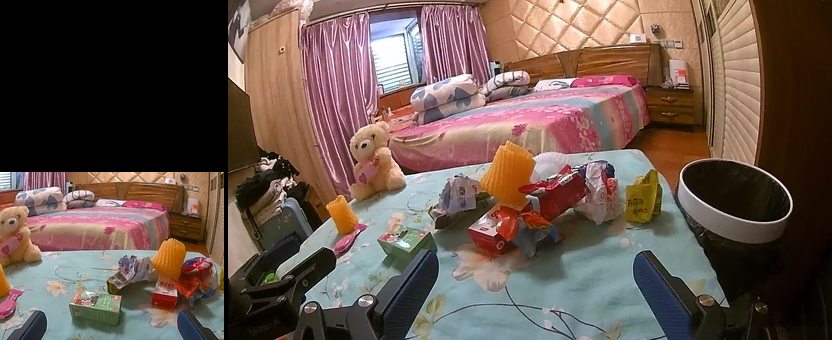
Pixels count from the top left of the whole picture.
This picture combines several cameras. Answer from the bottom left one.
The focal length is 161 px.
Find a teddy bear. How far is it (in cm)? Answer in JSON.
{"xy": [15, 237], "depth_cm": 52.6}
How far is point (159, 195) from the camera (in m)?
2.156
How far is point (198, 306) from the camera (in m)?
0.335
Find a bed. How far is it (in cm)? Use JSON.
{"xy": [100, 226], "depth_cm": 86.1}
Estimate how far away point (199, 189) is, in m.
1.948
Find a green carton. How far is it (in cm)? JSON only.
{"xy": [95, 307], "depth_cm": 30.0}
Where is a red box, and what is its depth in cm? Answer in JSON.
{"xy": [164, 297], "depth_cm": 33.4}
